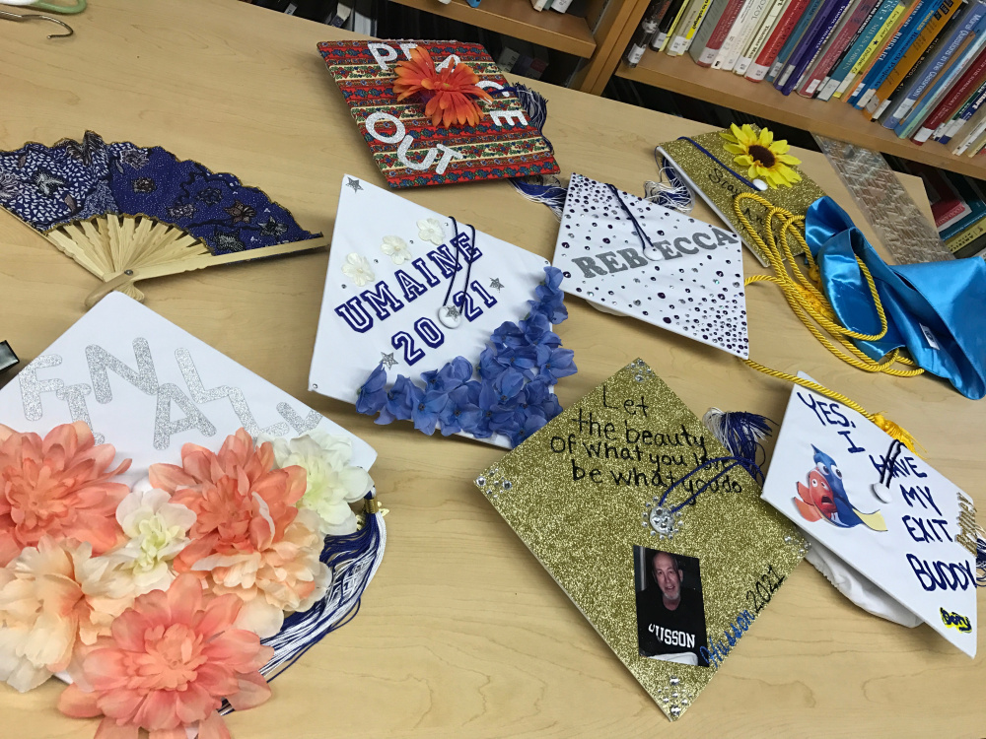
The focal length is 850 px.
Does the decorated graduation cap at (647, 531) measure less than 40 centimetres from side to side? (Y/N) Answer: Y
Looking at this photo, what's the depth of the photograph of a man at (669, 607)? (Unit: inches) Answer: 24.7
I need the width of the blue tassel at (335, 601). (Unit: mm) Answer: 46
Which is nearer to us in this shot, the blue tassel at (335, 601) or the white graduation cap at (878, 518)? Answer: blue tassel
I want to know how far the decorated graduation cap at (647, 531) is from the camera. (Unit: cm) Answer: 65.4
